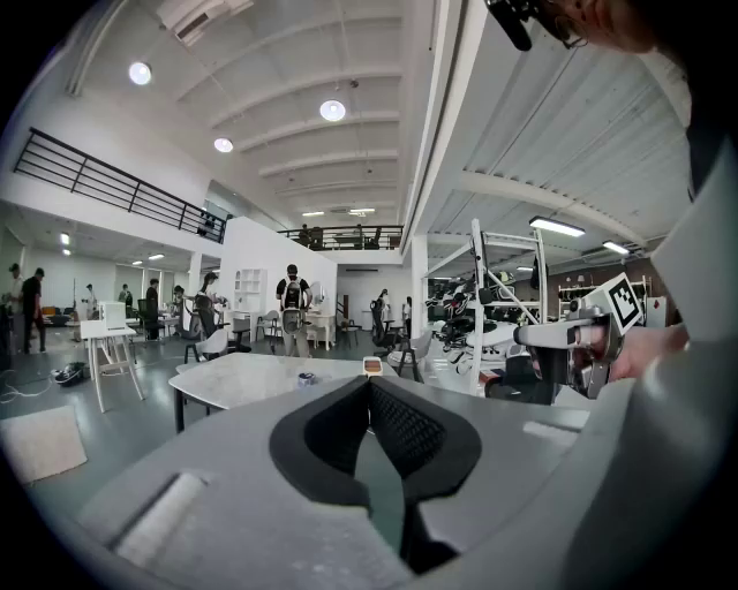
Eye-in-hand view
In this image, which is closer: the point at (315,206) or the point at (468,150)? The point at (468,150).
Depth of the point at (446,286) from the viewer, in meters? 2.12 m.
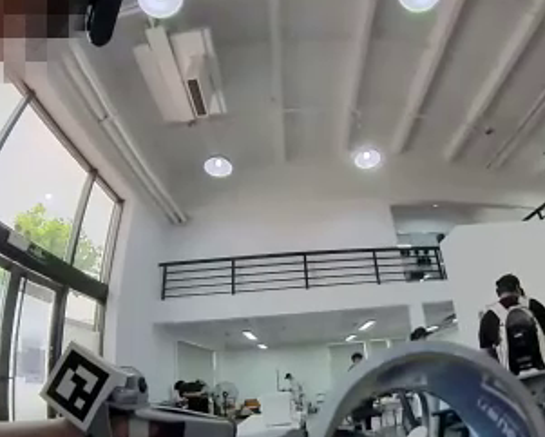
In this image, which is closer: the point at (147,171) or the point at (89,194)? The point at (89,194).
Depth of the point at (96,296) from the viewer, in meters? 4.30 m.
